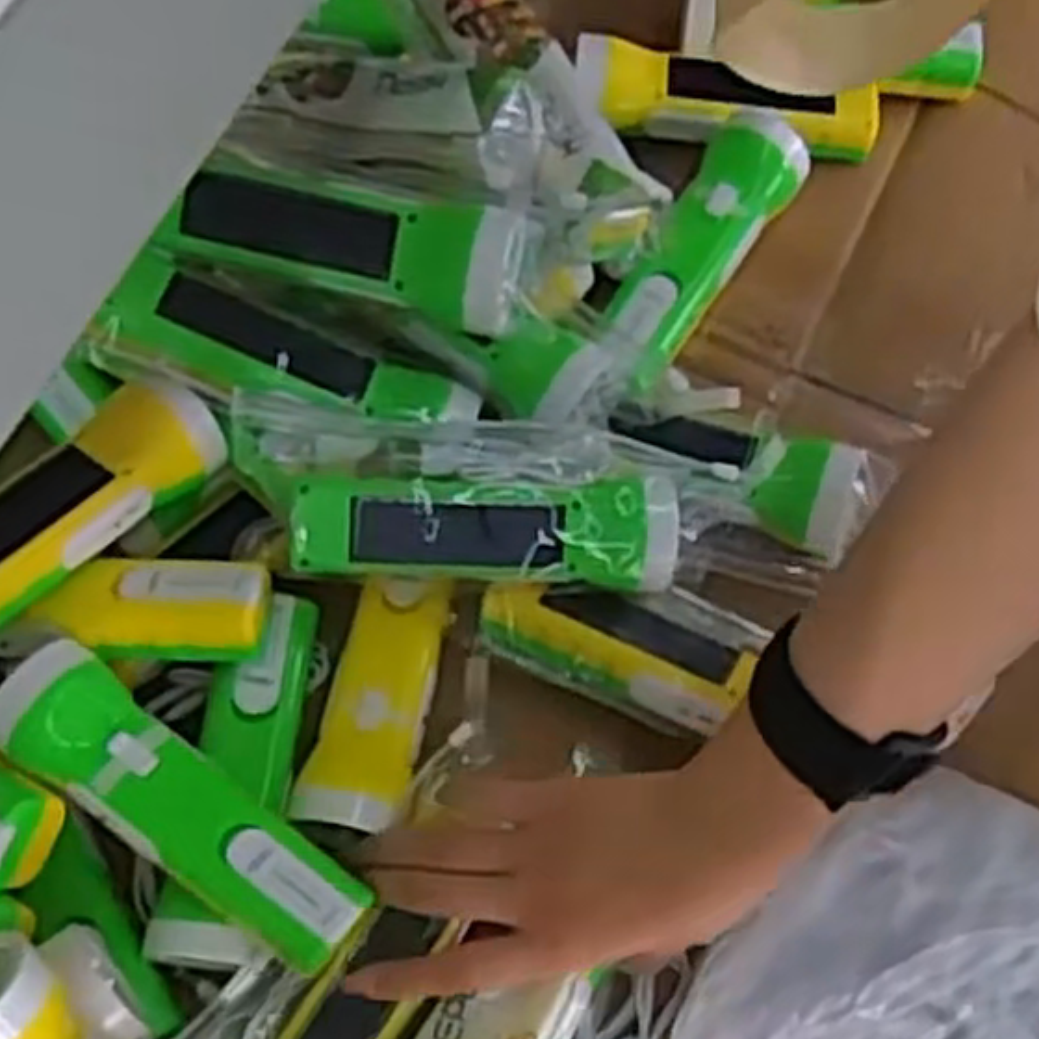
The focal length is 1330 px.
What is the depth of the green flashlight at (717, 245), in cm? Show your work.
Opposite edges: (787, 122), (615, 353)
Actual size ~ 15.0 cm
Size in the image = sqrt((787 - 615)**2 + (353 - 122)**2) = 288 px
Distance = focal length * actual size / size in the image = 1330 * 15.0 / 288 = 69.3 cm
